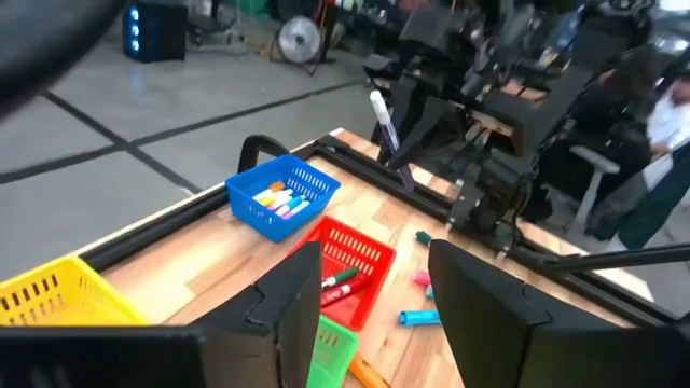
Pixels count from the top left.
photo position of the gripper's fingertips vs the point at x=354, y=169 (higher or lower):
Lower.
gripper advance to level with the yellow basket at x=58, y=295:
17.3 cm.
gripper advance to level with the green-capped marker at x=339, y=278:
30.1 cm.
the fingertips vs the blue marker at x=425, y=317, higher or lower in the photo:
Higher.
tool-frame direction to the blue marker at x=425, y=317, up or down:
Down.
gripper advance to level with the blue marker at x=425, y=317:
27.0 cm.
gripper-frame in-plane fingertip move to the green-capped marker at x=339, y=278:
Left 2.2 cm / down 20.3 cm.
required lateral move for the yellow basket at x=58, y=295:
Left.
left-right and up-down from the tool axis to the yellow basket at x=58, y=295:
Left 27.9 cm / down 14.1 cm.
